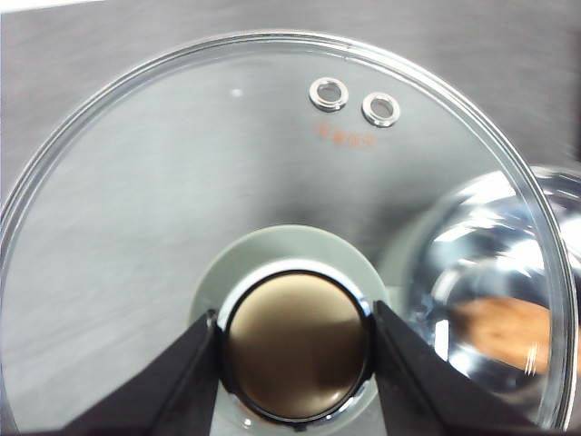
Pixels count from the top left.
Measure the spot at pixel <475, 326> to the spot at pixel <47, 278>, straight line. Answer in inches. Roughly 17.2 inches in a straight line.
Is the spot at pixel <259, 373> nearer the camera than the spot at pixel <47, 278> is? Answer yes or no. yes
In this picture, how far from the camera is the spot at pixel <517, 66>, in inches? 20.1 inches or so.
